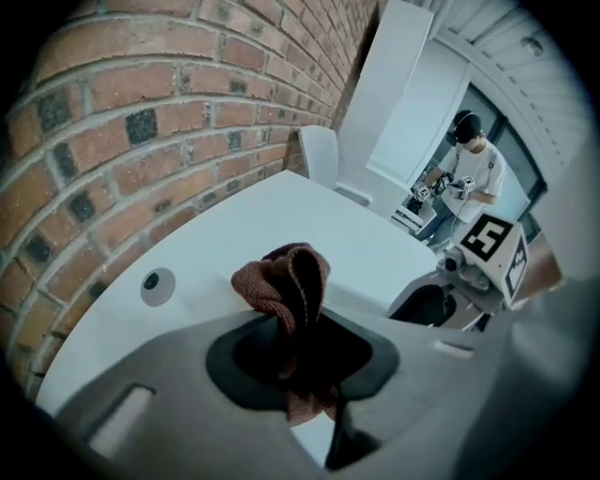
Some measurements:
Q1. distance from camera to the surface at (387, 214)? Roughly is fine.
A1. Around 93 centimetres.

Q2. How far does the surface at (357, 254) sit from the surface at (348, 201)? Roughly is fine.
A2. Around 21 centimetres.

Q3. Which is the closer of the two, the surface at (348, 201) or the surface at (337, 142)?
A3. The surface at (348, 201).

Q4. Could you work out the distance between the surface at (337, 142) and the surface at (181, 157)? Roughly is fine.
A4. Around 82 centimetres.

